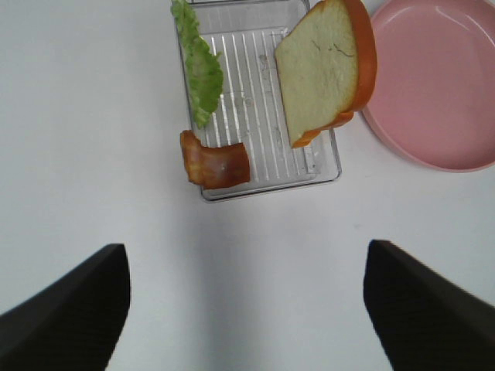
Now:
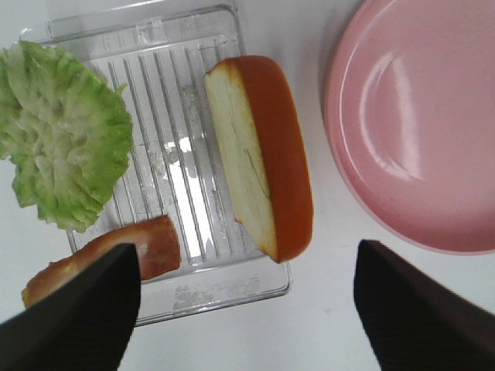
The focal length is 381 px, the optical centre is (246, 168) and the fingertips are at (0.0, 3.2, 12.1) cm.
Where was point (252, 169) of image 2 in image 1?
[337, 54]
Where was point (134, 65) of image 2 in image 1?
[227, 40]
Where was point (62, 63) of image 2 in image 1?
[192, 24]
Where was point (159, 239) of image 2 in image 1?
[236, 159]
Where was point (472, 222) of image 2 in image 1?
[459, 157]
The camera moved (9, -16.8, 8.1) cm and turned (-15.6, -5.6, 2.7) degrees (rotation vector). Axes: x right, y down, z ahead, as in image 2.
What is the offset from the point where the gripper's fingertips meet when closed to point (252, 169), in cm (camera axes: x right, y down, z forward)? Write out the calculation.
In image 1: (337, 54)
Lens distortion: small
With the camera's turn undone = (337, 54) rotated by (15.6, 5.6, -2.7) degrees = (384, -85)
Parallax in y = -85 − 169 = -254 px
Pixels from centre = -85 − 168 = -253 px
Depth = (focal length × move down − pixels from centre × move ahead) ÷ parallax = (381 × (-16.8) − (-253) × 8.1) ÷ (-254) = (-6400.8 − (-2049.3)) ÷ (-254) = -4351.5 ÷ (-254) = 17.1 cm
Right of the camera = (x − centre x) × depth ÷ focal length = (252 − 246) × 17.1 ÷ 381 = 0.3 cm
Down from the camera = (y − centre y) × depth ÷ focal length = (169 − 168) × 17.1 ÷ 381 = 0.0 cm
From the fingertips = (right, down, depth) − fingertips = (0.3, 0.0, 17.1) − (0.0, 3.2, 12.1) = (0.3, -3.2, 5.0) cm
Is that point where the fingertips would close? no
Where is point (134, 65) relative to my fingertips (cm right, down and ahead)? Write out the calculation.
In image 1: (227, 40)
Lens distortion: small
With the camera's turn undone = (227, 40) rotated by (15.6, 5.6, -2.7) degrees = (255, -90)
Parallax in y = -90 − 65 = -155 px
Pixels from centre = -90 − 168 = -258 px
Depth = (focal length × move down − pixels from centre × move ahead) ÷ parallax = (381 × (-16.8) − (-258) × 8.1) ÷ (-155) = (-6400.8 − (-2089.8)) ÷ (-155) = -4311 ÷ (-155) = 27.8 cm
Right of the camera = (x − centre x) × depth ÷ focal length = (134 − 246) × 27.8 ÷ 381 = -8.2 cm
Down from the camera = (y − centre y) × depth ÷ focal length = (65 − 168) × 27.8 ÷ 381 = -7.5 cm
From the fingertips = (right, down, depth) − fingertips = (-8.2, -7.5, 27.8) − (0.0, 3.2, 12.1) = (-8.2, -10.7, 15.7) cm
Is that point where the fingertips would close? no
